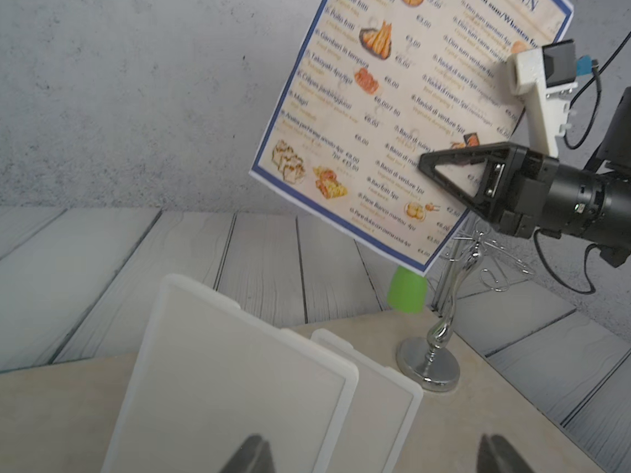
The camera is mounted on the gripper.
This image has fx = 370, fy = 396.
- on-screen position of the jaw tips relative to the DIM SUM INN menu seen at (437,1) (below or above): below
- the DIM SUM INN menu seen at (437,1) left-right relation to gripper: right
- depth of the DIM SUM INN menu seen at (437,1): 11.8 inches
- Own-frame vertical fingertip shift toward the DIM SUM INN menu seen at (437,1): up
